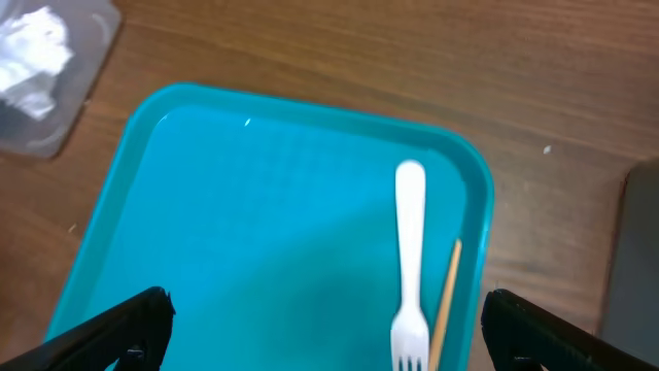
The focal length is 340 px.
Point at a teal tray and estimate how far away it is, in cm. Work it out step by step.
Pixel: (257, 227)
Opposite edges: (92, 213), (480, 277)
Size in pixels = sqrt((480 - 92)^2 + (277 - 213)^2) = 393 px
Physical size ≈ 30.7 cm
Depth = focal length * physical size / size in pixels = 340 * 30.7 / 393 = 26.6 cm
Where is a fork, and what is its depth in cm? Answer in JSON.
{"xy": [409, 257], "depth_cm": 23.1}
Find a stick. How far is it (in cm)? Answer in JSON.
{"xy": [444, 299], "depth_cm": 22.7}
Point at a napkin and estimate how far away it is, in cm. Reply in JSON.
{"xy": [30, 62], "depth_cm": 30.3}
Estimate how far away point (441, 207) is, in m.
0.245
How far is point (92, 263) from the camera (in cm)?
27.6
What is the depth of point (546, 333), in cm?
6.9
